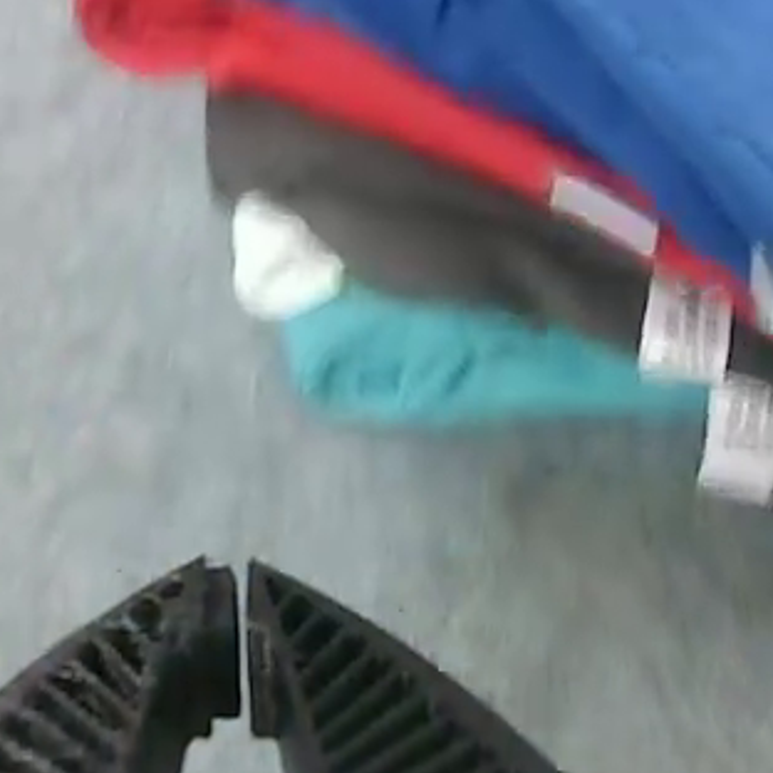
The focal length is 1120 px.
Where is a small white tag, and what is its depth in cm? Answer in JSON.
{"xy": [580, 199], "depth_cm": 15.2}
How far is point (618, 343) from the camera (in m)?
0.167
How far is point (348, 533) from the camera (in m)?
0.202
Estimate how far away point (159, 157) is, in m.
0.218
